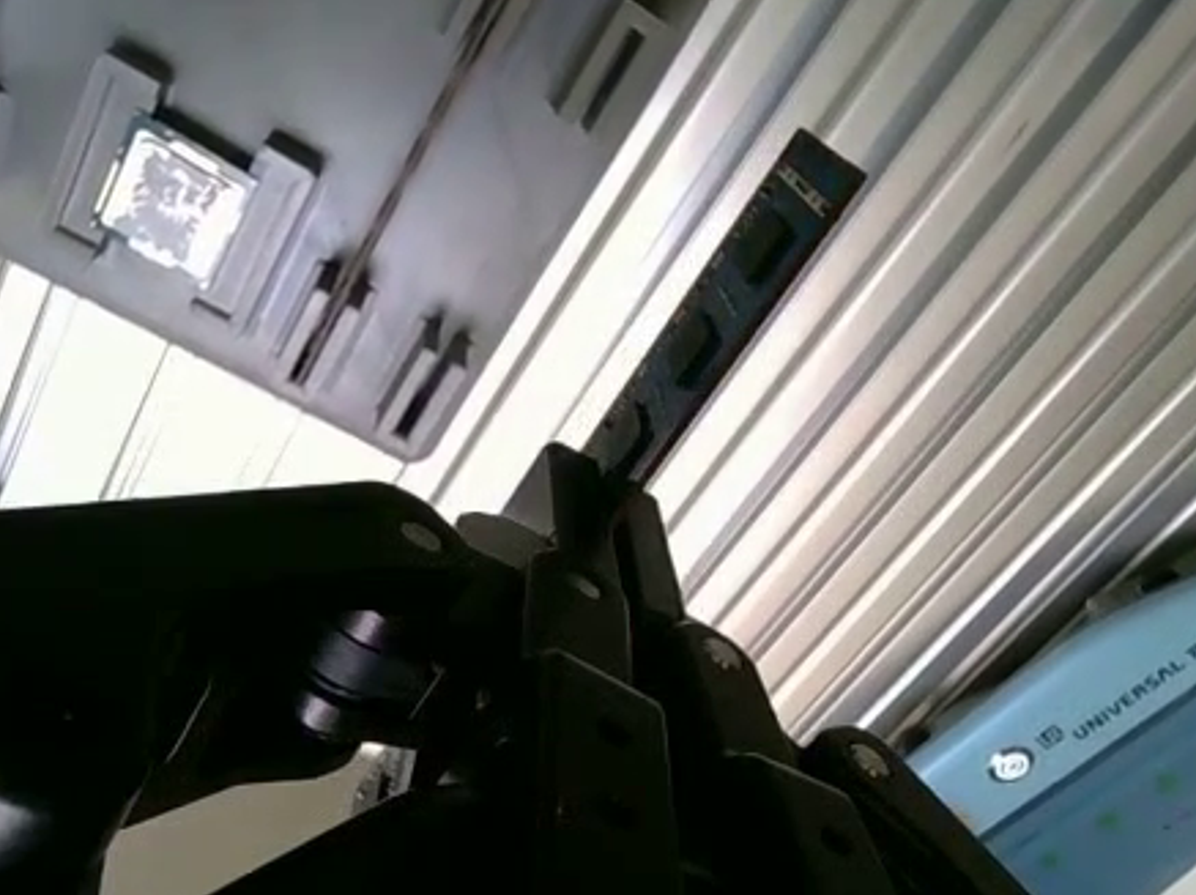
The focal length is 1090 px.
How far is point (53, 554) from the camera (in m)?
0.084
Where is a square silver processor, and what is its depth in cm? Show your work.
Location: (173, 198)
Edge pixels: (113, 169), (233, 234)
Apparent span = √((233 - 113)² + (234 - 169)²) = 136 px
True span ≈ 3.7 cm
Distance from the camera = focal length × true span / apparent span = 1090 × 3.7 / 136 = 29.7 cm
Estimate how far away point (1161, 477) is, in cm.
38.5
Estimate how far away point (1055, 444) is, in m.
0.377
